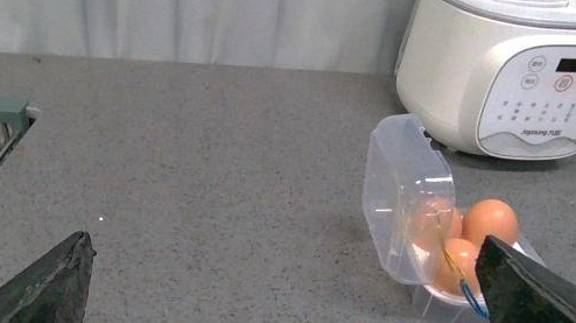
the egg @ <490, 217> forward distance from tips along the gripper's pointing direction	21.9 cm
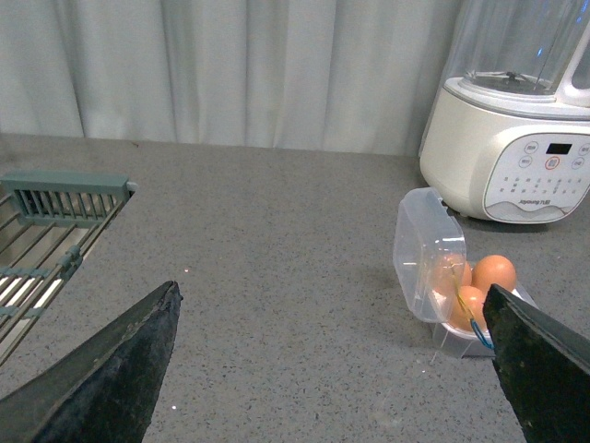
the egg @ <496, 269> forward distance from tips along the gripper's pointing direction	21.9 cm
